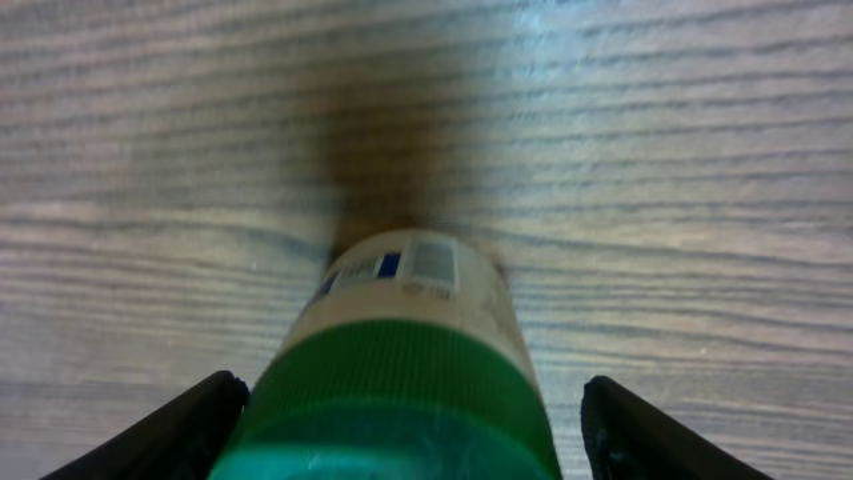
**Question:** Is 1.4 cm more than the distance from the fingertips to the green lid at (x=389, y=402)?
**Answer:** No

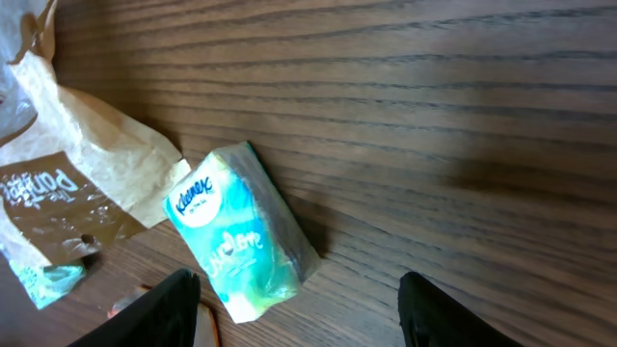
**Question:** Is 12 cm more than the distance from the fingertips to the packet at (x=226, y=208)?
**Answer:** Yes

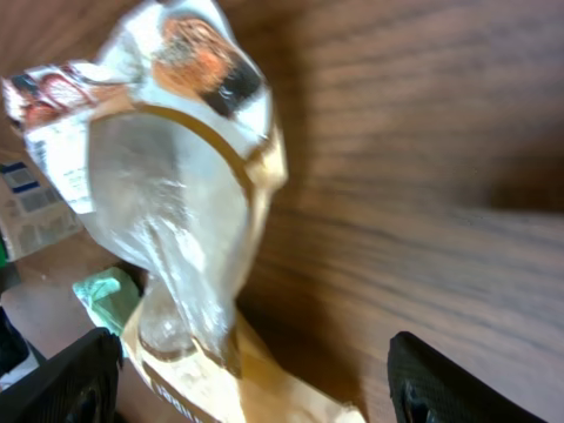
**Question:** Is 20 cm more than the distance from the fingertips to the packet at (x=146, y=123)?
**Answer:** Yes

